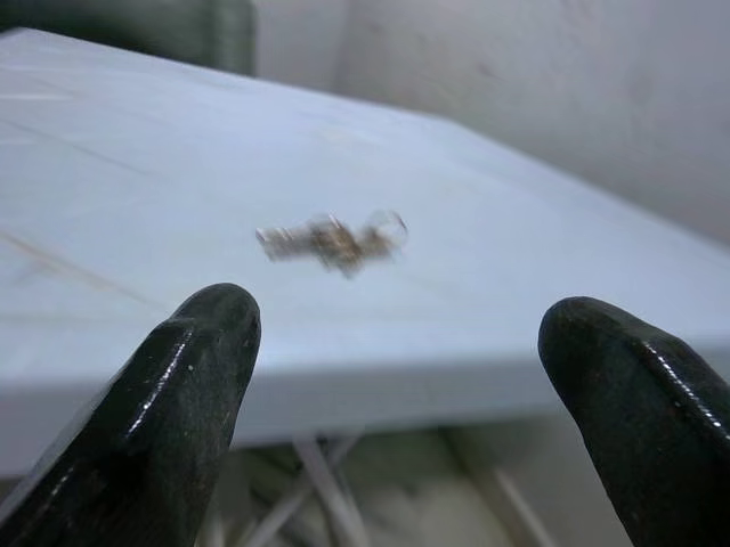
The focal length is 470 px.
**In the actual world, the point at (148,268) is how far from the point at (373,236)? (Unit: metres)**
0.140 metres

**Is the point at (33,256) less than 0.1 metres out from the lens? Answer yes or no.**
No

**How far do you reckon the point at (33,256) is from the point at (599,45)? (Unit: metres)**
0.975 metres

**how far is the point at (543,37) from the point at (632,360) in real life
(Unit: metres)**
1.048 metres

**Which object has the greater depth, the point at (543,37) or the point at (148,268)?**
The point at (543,37)

